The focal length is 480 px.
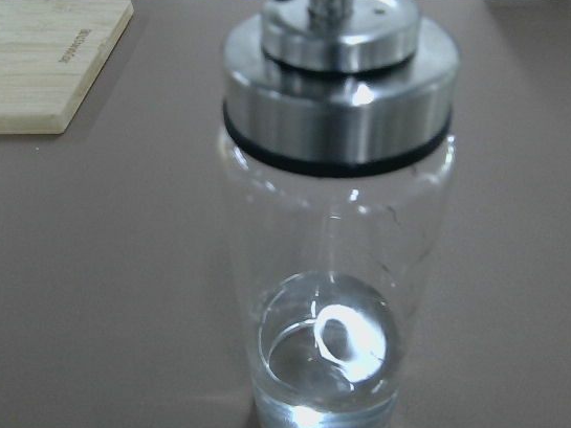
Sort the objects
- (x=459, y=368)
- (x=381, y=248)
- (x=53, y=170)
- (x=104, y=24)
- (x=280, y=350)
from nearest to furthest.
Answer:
(x=381, y=248) → (x=280, y=350) → (x=459, y=368) → (x=53, y=170) → (x=104, y=24)

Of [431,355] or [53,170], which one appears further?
[53,170]

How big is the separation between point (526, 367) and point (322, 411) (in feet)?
0.39

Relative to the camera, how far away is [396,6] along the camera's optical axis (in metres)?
0.10

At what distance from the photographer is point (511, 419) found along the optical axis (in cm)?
20.8

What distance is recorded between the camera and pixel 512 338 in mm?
237

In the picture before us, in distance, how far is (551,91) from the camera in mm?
411

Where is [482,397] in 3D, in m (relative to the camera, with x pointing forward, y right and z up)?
(0.215, 0.088, -0.082)

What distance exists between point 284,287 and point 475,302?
162 mm

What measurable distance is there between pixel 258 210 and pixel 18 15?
514 mm

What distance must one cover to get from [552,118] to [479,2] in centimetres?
24.6

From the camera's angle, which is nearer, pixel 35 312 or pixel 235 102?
pixel 235 102

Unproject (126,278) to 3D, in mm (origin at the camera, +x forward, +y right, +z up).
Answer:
(268, -88, -36)

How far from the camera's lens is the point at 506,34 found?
1.626 ft

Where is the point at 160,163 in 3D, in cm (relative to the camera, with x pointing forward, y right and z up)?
(34.4, -8.8, 3.6)

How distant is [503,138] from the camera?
1.187 ft

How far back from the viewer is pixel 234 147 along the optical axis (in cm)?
10.8

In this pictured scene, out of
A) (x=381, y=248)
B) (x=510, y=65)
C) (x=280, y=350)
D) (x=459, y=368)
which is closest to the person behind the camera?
(x=381, y=248)

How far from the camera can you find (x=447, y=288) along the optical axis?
10.25 inches

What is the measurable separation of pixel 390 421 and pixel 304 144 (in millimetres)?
157

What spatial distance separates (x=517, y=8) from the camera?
544 millimetres

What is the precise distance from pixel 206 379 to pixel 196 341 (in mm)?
22

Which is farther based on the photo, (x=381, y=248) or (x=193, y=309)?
(x=193, y=309)
